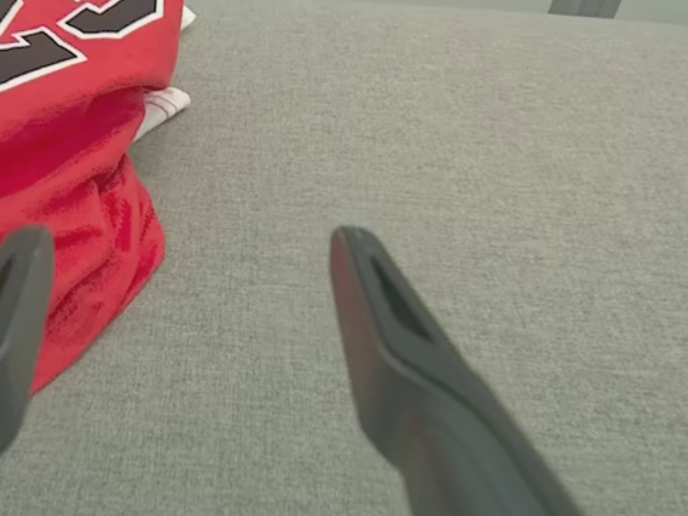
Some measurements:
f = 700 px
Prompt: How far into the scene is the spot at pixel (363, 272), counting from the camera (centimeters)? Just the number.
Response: 9.8

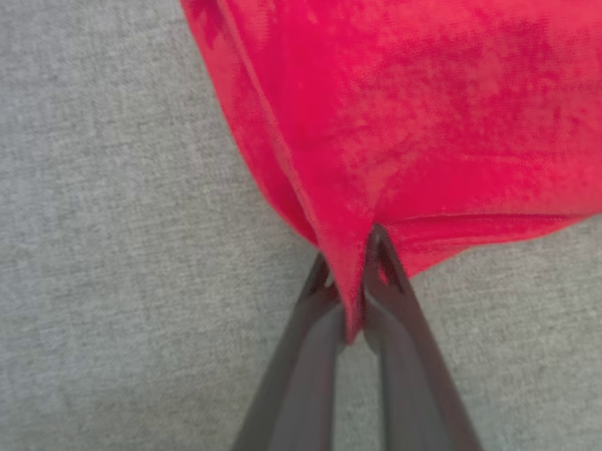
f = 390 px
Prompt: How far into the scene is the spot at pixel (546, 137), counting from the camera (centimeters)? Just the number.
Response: 9.3

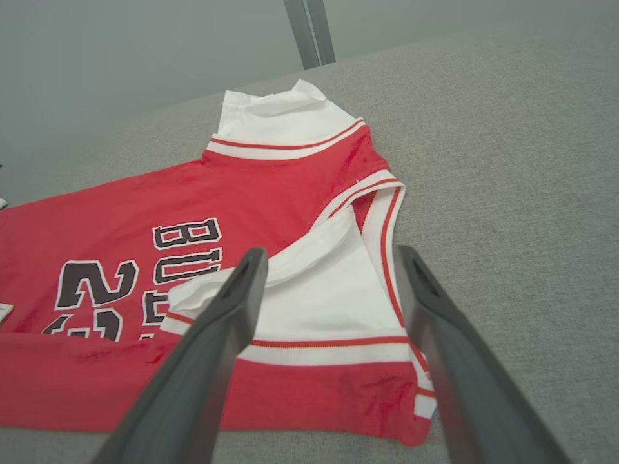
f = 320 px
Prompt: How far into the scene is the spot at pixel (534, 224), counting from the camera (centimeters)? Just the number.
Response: 20.2

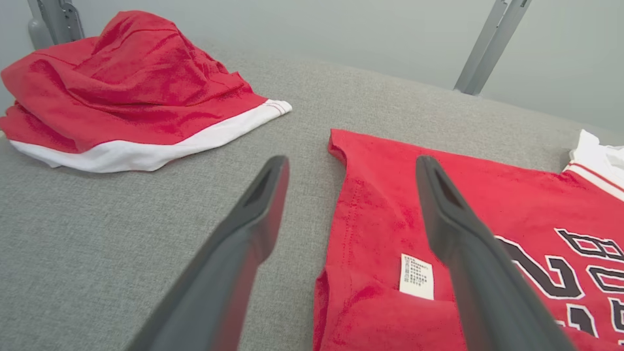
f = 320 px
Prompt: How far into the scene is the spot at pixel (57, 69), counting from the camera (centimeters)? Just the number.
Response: 26.4

